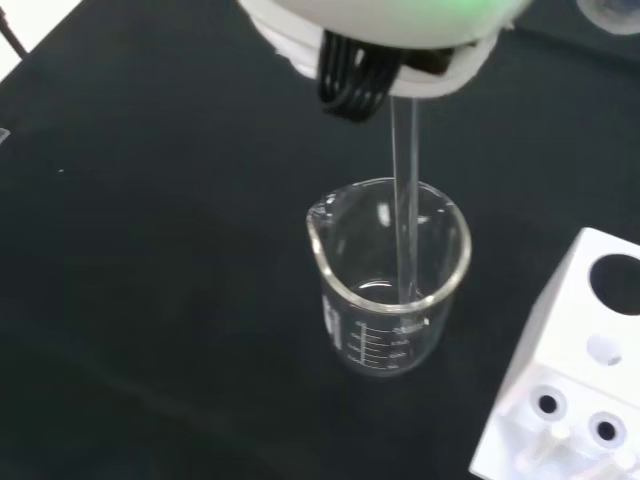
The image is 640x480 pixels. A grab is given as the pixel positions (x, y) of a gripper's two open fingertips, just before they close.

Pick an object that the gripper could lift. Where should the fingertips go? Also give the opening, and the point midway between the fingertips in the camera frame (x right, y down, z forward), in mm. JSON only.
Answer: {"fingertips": [[291, 261], [479, 278]], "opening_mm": 90, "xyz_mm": [29, 14, 293]}

